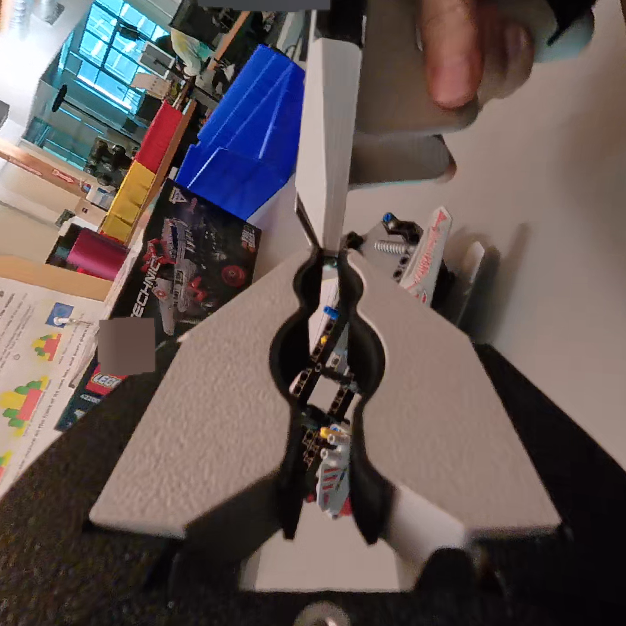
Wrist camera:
Prompt: Is the surface at <262, 373> located more distant from the camera compared to the surface at <465, 188>? Reply YES or NO.
Response: NO

Prompt: Compare the surface at <435, 184> with the surface at <52, 347>: which one is closer to the camera?
Response: The surface at <435, 184> is closer.

Prompt: I want the one farther from the camera, the surface at <121, 447> or the surface at <565, 121>.
Response: The more distant is the surface at <565, 121>.

Prompt: In this picture, how far from the camera is the surface at <341, 359>?
Response: It's 28.6 cm away.

